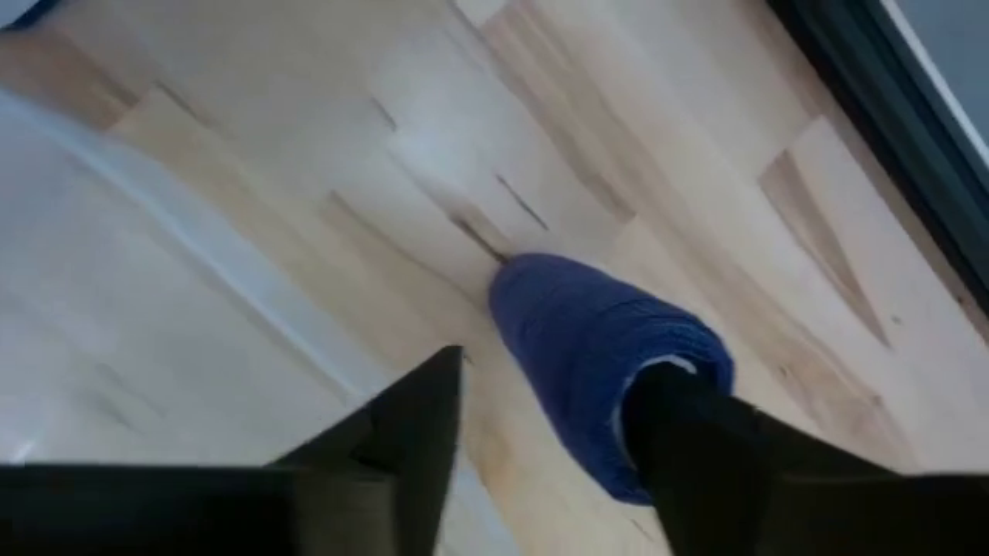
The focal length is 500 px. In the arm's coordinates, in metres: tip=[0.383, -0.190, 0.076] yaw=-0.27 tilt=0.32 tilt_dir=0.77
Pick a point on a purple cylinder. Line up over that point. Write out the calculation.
Purple cylinder: pixel (595, 363)
Where the gripper would land: (543, 365)
Offset right in the image: about 0.005 m
Offset up in the image: about 0.004 m
Image right, in the arm's axes = (cos(yaw), sin(yaw)) = (cos(-0.27), sin(-0.27)) = (0.964, -0.267)
Image up, in the arm's axes = (-sin(yaw), cos(yaw)) = (0.267, 0.964)
Move = offset right * image right + offset up * image up = 0.005 * (0.964, -0.267) + 0.004 * (0.267, 0.964) = (0.006, 0.003) m
Target = tip + move = (0.383, -0.190) + (0.006, 0.003) = (0.389, -0.187) m
Distance to move = sqrt(0.006^2 + 0.003^2) = 0.007 m
Already lined up (within 0.02 m)? 0.007 < 0.02, so yes
